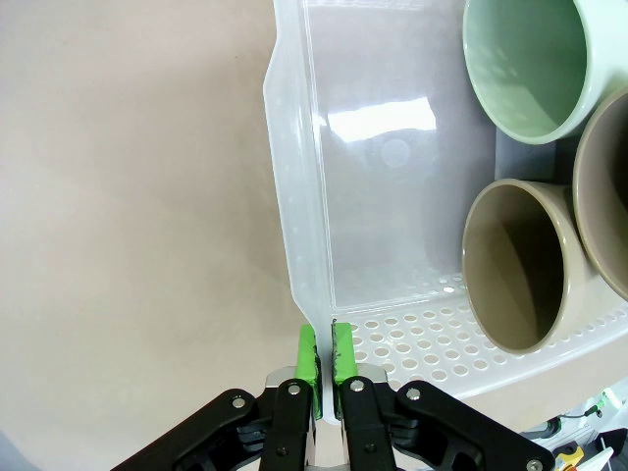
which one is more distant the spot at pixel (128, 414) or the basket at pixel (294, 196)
the spot at pixel (128, 414)
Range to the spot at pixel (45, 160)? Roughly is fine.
6in
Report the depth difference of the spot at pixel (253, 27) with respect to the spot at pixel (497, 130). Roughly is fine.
-1in
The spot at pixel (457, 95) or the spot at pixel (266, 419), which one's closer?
the spot at pixel (266, 419)
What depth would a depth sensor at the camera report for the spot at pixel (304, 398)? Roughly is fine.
4in
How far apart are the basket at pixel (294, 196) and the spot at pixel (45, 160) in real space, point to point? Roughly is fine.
6in
